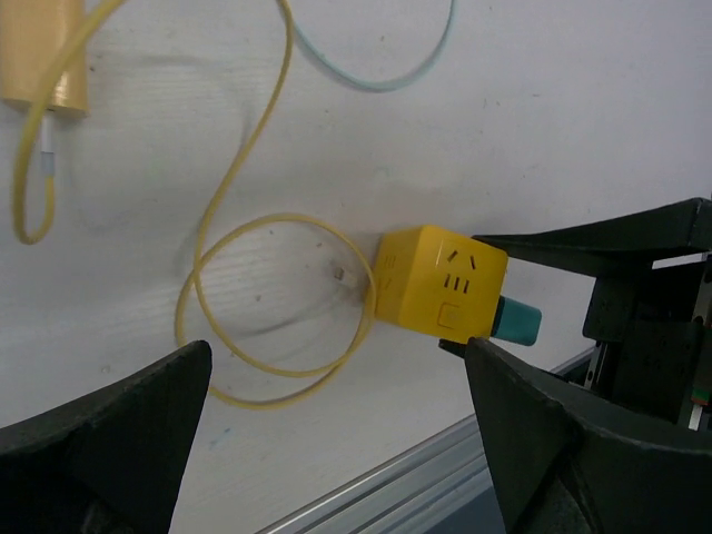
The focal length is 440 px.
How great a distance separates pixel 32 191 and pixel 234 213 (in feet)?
0.29

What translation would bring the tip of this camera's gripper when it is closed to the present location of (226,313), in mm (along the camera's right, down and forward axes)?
(-70, 0, 100)

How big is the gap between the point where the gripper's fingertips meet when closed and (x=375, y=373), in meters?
0.18

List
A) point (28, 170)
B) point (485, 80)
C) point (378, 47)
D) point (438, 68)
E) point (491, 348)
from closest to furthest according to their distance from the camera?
1. point (491, 348)
2. point (28, 170)
3. point (378, 47)
4. point (438, 68)
5. point (485, 80)

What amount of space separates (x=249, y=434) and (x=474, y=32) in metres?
0.31

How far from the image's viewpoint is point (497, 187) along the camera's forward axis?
1.159ft

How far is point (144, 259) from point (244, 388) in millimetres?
98

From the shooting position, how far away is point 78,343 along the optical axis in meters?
0.21

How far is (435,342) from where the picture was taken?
0.35 m

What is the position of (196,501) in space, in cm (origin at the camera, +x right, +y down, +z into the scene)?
(-10.2, 14.1, 26.3)

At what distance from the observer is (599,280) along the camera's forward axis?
0.823 ft

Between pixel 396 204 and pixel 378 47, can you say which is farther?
pixel 396 204

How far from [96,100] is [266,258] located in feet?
0.37

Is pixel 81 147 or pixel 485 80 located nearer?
pixel 81 147

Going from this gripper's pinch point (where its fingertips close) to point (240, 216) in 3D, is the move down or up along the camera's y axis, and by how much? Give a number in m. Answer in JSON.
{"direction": "up", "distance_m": 0.055}

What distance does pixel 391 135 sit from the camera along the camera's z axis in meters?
0.29

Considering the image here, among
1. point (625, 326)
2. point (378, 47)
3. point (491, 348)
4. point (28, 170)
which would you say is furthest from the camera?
point (378, 47)

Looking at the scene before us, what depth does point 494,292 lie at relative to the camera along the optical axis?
25.0 cm

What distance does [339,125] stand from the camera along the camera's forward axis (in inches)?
10.38

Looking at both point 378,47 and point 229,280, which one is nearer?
point 229,280

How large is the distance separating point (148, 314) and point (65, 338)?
0.124ft

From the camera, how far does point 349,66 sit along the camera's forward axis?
10.19 inches

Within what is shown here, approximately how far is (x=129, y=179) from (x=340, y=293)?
0.462 feet

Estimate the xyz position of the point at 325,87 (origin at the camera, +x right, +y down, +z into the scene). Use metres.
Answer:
(-0.022, -0.108, 0.253)

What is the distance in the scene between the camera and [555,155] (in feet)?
1.27

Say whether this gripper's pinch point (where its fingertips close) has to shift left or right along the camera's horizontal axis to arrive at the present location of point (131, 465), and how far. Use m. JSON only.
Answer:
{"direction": "left", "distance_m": 0.042}

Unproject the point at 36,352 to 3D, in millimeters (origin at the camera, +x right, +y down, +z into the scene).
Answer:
(-153, 38, 201)
